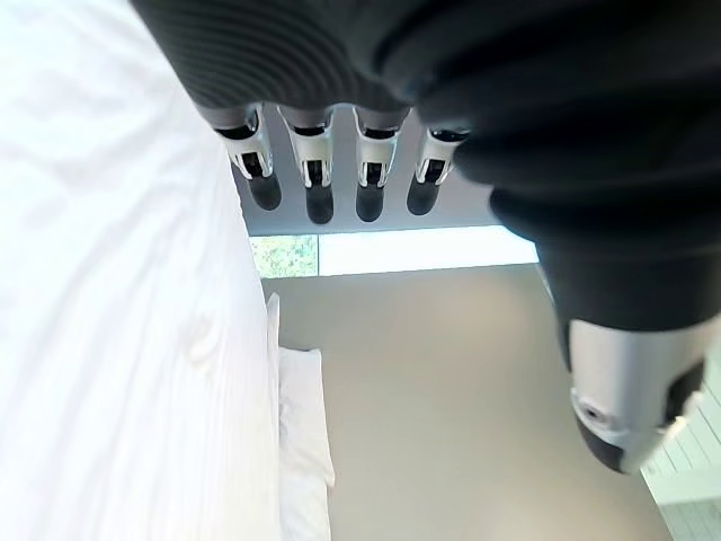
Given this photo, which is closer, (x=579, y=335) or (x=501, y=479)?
(x=579, y=335)

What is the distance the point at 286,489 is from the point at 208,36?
1.284 metres

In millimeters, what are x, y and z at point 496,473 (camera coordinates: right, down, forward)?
(418, 599, 1157)

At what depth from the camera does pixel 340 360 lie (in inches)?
53.89

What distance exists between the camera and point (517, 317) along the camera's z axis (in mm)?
1511

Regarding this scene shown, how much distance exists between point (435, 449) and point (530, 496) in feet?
1.045

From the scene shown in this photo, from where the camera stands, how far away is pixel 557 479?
115.8 centimetres

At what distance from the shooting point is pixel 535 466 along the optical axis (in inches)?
46.29

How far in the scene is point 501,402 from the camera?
4.241 feet

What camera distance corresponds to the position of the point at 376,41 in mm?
58

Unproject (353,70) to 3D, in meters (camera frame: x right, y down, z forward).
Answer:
(-0.003, -0.046, 0.074)

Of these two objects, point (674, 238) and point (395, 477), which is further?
point (395, 477)

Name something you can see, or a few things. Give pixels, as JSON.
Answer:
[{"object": "pillow", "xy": [302, 418]}, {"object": "window", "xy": [395, 250]}]

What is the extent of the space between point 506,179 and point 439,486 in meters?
1.256

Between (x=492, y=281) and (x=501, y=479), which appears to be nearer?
(x=501, y=479)

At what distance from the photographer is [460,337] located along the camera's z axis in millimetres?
1441

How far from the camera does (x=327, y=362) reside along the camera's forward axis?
1362mm
